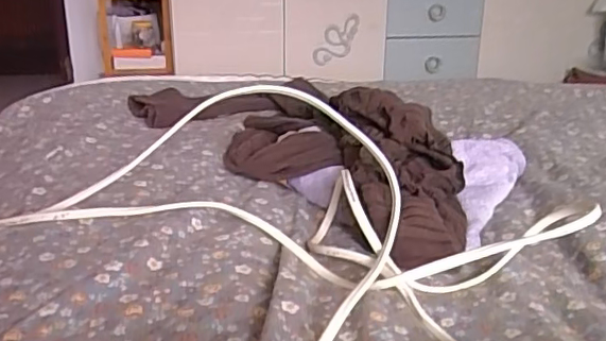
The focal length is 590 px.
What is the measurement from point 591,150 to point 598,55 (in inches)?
84.83

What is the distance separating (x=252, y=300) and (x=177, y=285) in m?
0.06

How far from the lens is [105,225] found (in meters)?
0.52

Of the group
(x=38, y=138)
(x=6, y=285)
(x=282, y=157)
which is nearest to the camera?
(x=6, y=285)

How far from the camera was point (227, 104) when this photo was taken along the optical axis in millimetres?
892

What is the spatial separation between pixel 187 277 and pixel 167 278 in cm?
1.5

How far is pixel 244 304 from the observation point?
16.43 inches

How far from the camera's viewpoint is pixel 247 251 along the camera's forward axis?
0.49 metres

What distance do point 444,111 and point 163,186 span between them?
20.72 inches

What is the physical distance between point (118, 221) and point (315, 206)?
0.666 ft

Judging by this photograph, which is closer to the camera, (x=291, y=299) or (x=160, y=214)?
(x=291, y=299)

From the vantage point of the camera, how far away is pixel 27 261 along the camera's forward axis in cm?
45.7

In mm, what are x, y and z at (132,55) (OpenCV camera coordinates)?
(-763, -512, 2635)

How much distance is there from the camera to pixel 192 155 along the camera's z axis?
2.241 ft

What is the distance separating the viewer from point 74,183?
598 mm

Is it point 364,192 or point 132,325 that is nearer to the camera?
point 132,325

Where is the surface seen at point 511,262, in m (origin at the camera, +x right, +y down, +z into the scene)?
(0.173, 0.077, 0.488)

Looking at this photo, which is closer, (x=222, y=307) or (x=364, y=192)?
(x=222, y=307)

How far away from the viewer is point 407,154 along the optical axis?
623mm

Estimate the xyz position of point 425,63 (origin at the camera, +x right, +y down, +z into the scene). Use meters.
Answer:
(0.558, -0.490, 2.687)

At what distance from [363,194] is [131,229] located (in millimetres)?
203

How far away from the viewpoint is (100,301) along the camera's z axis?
1.337 ft

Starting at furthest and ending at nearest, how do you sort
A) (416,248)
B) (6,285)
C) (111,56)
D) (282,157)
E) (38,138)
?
(111,56), (38,138), (282,157), (416,248), (6,285)
